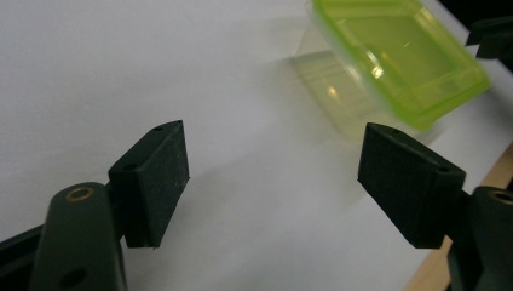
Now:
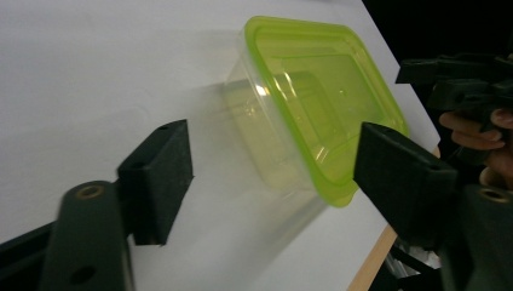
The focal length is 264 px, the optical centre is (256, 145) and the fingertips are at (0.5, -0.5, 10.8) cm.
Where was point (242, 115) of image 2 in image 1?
[314, 81]
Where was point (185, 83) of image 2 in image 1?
[262, 57]
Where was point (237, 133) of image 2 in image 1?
[312, 95]
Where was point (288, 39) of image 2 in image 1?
[350, 6]
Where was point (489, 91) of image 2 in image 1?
out of view
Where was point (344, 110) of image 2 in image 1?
[413, 63]
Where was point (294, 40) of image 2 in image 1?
[355, 7]
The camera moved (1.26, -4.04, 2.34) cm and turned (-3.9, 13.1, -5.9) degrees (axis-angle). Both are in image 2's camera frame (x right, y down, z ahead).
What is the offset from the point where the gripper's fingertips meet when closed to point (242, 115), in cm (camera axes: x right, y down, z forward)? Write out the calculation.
Same point in image 1: (314, 81)
Lens distortion: small
With the camera's turn undone = (314, 81) rotated by (3.9, -13.1, 5.9) degrees = (260, 67)
Disparity in y = 67 - 115 = -48 px
Pixels from centre = 67 - 145 = -78 px
Depth = (focal length × move down - pixels from centre × move ahead) / disparity = (264 × (-4.04) - (-78) × 2.34) / (-48) = (-1066.56 - (-182.52)) / (-48) = -884.04 / (-48) = 18.4 cm
Right of the camera = (x - centre x) × depth / focal length = (242 - 256) × 18.4 / 264 = -1.0 cm
Down from the camera = (y - centre y) × depth / focal length = (115 - 145) × 18.4 / 264 = -2.1 cm
From the fingertips = (right, down, depth) - fingertips = (-1.0, -2.1, 18.4) - (0.5, -0.5, 10.8) = (-1.5, -1.6, 7.6) cm
Between the fingers? no
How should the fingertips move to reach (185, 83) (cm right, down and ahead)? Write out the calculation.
Same point in image 1: (262, 57)
Lens distortion: small
With the camera's turn undone = (262, 57) rotated by (3.9, -13.1, 5.9) degrees = (211, 33)
Disparity in y = 33 - 83 = -50 px
Pixels from centre = 33 - 145 = -112 px
Depth = (focal length × move down - pixels from centre × move ahead) / disparity = (264 × (-4.04) - (-112) × 2.34) / (-50) = (-1066.56 - (-262.08)) / (-50) = -804.48 / (-50) = 16.1 cm
Right of the camera = (x - centre x) × depth / focal length = (185 - 256) × 16.1 / 264 = -4.3 cm
Down from the camera = (y - centre y) × depth / focal length = (83 - 145) × 16.1 / 264 = -3.8 cm
From the fingertips = (right, down, depth) - fingertips = (-4.3, -3.8, 16.1) - (0.5, -0.5, 10.8) = (-4.8, -3.3, 5.3) cm
Between the fingers? no
